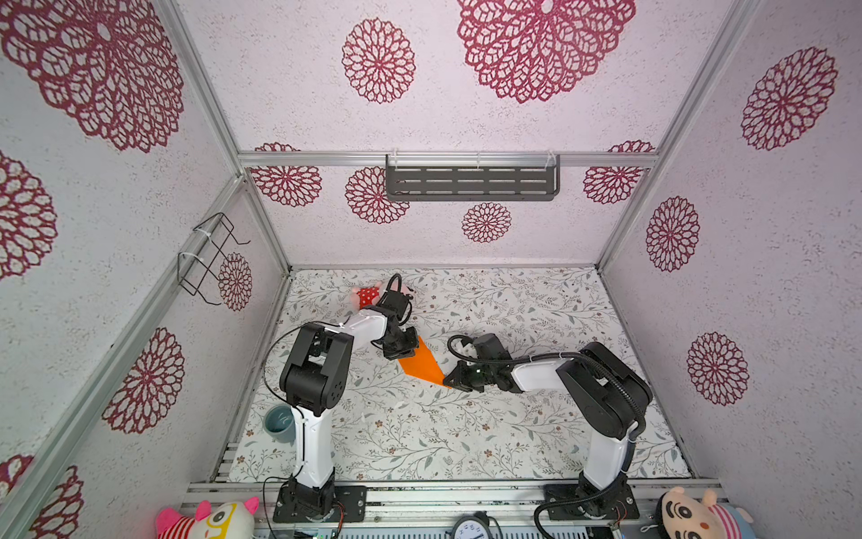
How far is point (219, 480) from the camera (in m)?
0.814
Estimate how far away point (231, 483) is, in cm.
78.9
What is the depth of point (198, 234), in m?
0.796
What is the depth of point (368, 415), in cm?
89.2
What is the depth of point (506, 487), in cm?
78.5
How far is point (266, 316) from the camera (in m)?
1.156
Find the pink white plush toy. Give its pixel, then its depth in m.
(228, 519), 0.674 m
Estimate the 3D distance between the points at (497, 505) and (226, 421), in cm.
74.6
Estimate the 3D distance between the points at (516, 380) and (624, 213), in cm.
74.7
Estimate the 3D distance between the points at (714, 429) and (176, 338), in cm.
126.6
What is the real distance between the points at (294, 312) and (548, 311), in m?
0.842
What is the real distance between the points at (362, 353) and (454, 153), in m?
0.641
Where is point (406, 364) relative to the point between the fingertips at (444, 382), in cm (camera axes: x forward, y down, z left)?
3.6, -4.2, 11.2
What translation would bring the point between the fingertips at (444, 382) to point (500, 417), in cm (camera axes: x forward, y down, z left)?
-5.8, 8.0, -14.5
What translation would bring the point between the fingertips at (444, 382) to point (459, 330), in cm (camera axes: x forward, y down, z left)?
11.9, -13.4, -5.4
